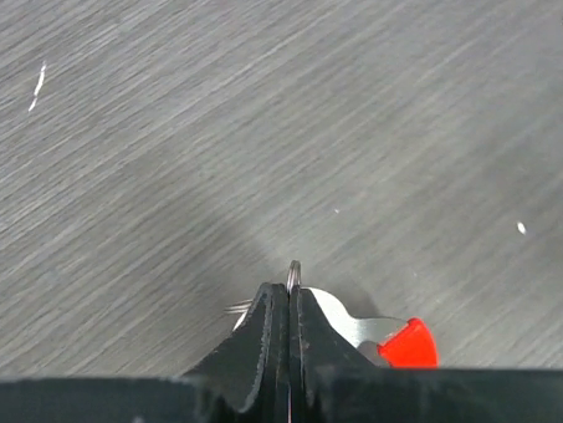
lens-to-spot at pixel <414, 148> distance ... 24.0 centimeters
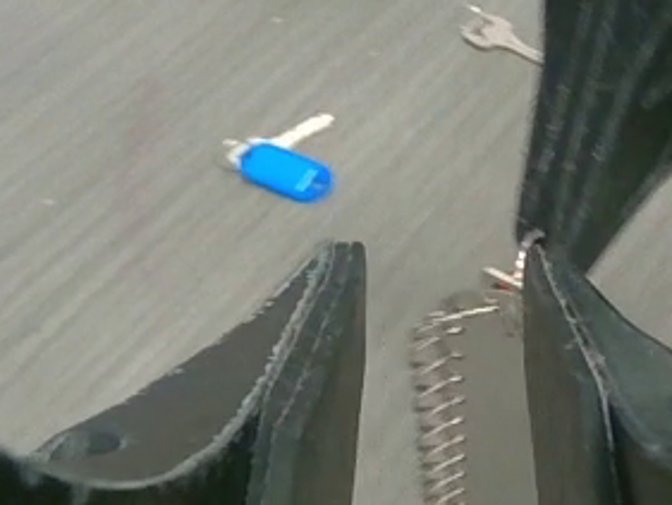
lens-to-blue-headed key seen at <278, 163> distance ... 44.6 centimeters
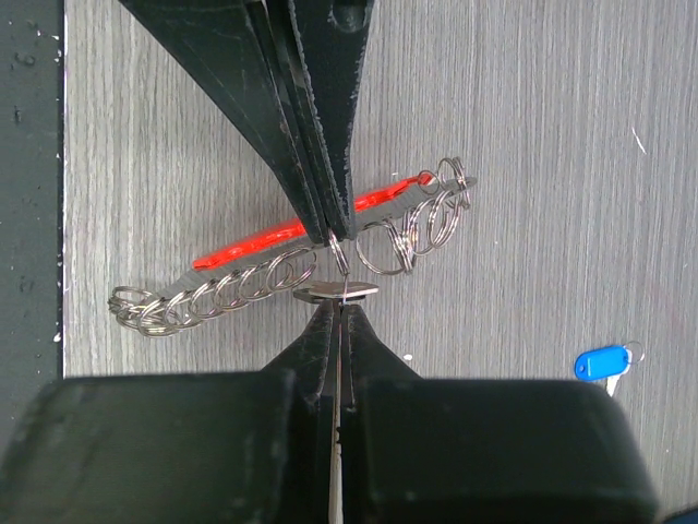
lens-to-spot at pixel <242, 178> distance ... 23.0 centimeters
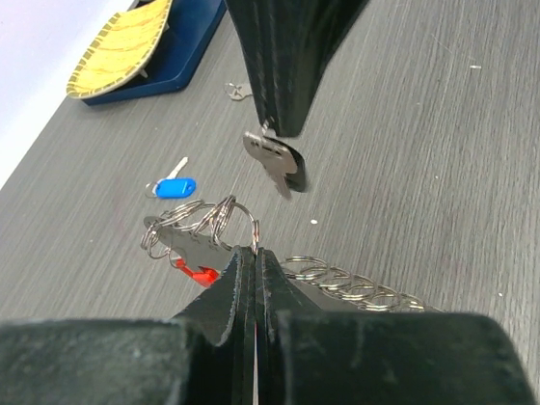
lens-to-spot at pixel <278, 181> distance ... 16.1 centimeters
